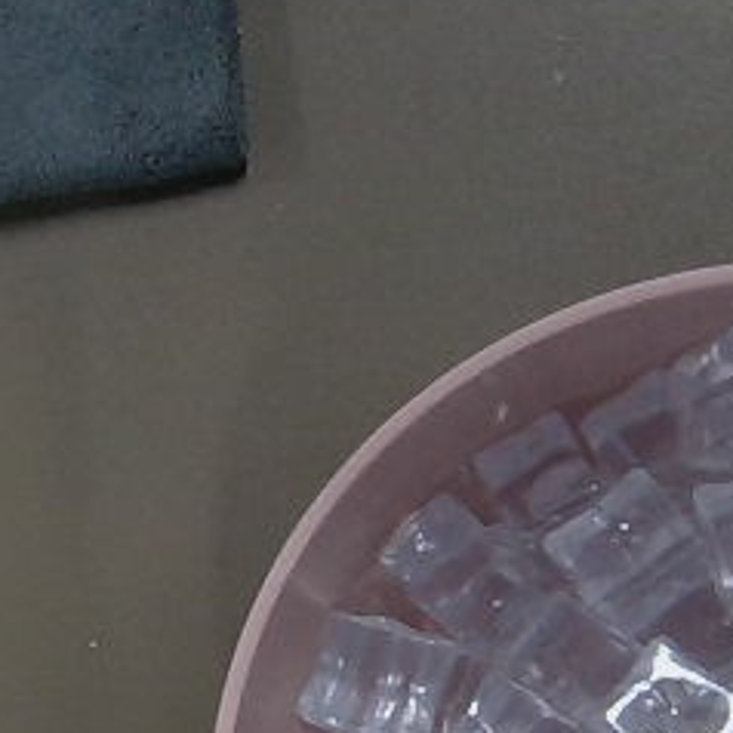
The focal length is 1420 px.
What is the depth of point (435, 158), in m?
0.351
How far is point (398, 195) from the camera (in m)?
0.353
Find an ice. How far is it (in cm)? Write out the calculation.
Location: (383, 685)
Endpoints: (318, 660), (444, 709)
Apparent span = √((444 - 318)² + (709 - 660)²) = 135 px
True span ≈ 2.8 cm
Depth = focal length × true span / apparent span = 1420 × 2.8 / 135 = 29.5 cm
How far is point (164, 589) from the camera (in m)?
0.367
